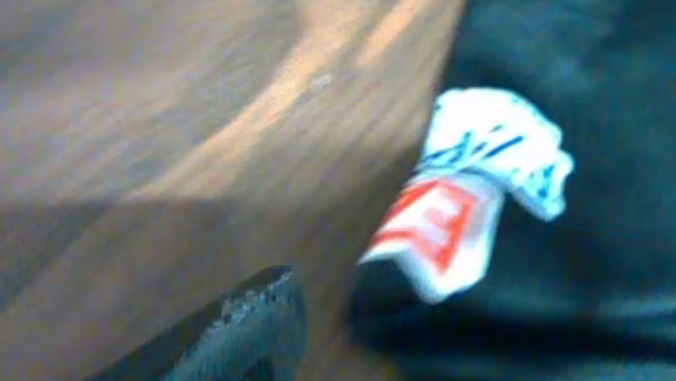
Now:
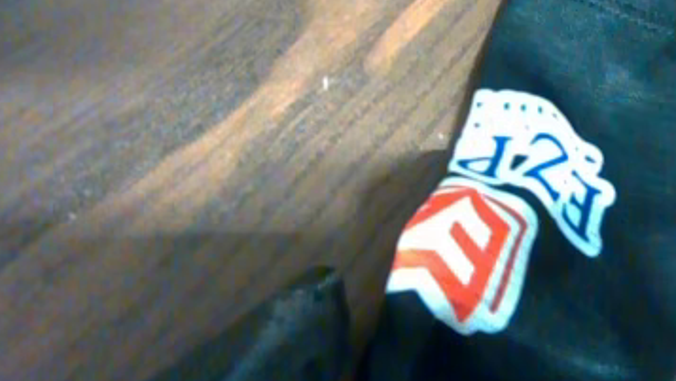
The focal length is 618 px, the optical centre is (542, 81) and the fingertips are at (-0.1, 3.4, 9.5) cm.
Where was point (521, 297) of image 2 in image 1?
[491, 255]
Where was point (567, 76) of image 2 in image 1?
[522, 69]
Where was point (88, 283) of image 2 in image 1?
[142, 249]
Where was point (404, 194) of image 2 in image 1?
[392, 169]
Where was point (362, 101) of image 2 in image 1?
[355, 93]
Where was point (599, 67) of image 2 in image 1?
[549, 59]
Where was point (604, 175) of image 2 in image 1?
[564, 147]
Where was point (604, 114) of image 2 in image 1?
[555, 99]
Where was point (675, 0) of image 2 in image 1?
out of view
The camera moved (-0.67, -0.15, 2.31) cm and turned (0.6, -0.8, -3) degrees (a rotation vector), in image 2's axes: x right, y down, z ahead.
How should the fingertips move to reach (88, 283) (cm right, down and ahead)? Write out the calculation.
In image 1: (142, 249)
Lens distortion: small
Without the rotation = (142, 249) rotated by (-0.6, 0.8, 3) degrees = (145, 234)
Parallax in x = 145 - 88 = 57 px
Pixels from centre = 145 - 542 = -397 px
Depth = (focal length * move right - pixels from centre * move ahead) / parallax = (618 * (-0.67) - (-397) * 2.31) / 57 = (-414.06 - (-917.07)) / 57 = 503.01 / 57 = 8.8 cm
Right of the camera = (x - centre x) * depth / focal length = (88 - 542) * 8.8 / 618 = -6.5 cm
Down from the camera = (y - centre y) * depth / focal length = (283 - 81) * 8.8 / 618 = 2.9 cm
From the fingertips = (right, down, depth) - fingertips = (-6.5, 2.9, 8.8) - (-0.1, 3.4, 9.5) = (-6.4, -0.5, -0.7) cm
Between the fingers? no
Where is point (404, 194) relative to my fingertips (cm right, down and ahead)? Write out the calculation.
In image 1: (392, 169)
Lens distortion: small
Without the rotation = (392, 169) rotated by (-0.6, 0.8, 3) degrees = (396, 168)
Parallax in y = 168 - 194 = -26 px
Pixels from centre = 168 - 81 = 87 px
Depth = (focal length * move down - pixels from centre * move ahead) / parallax = (618 * (-0.15) - 87 * 2.31) / (-26) = (-92.7 - 200.97) / (-26) = -293.67 / (-26) = 11.3 cm
Right of the camera = (x - centre x) * depth / focal length = (404 - 542) * 11.3 / 618 = -2.5 cm
Down from the camera = (y - centre y) * depth / focal length = (194 - 81) * 11.3 / 618 = 2.1 cm
From the fingertips = (right, down, depth) - fingertips = (-2.5, 2.1, 11.3) - (-0.1, 3.4, 9.5) = (-2.4, -1.3, 1.8) cm
Between the fingers? no
